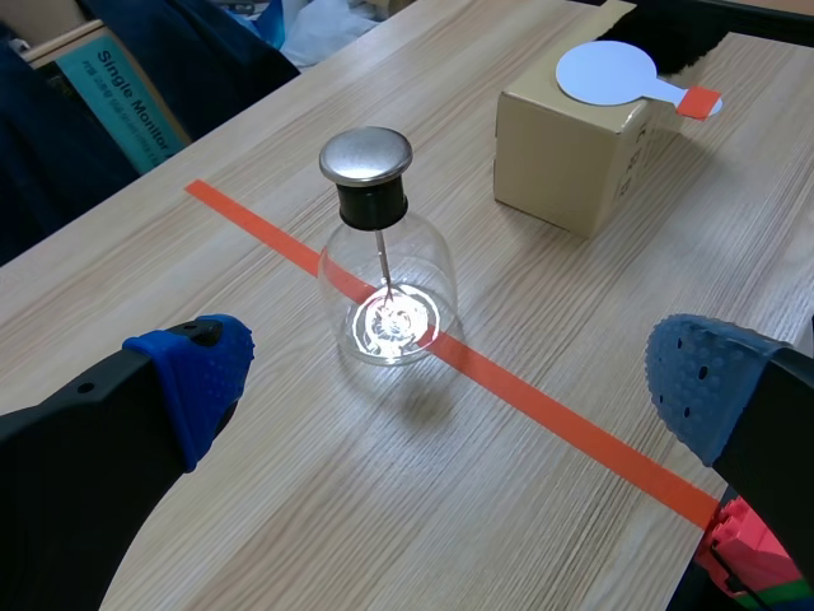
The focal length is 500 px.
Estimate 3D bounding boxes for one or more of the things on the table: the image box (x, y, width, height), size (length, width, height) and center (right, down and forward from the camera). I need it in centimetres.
1. clear glass bottle: [318, 127, 139, 238], [8.3, 5.9, 15.4], [-1.5, -2.2, 31.5] cm

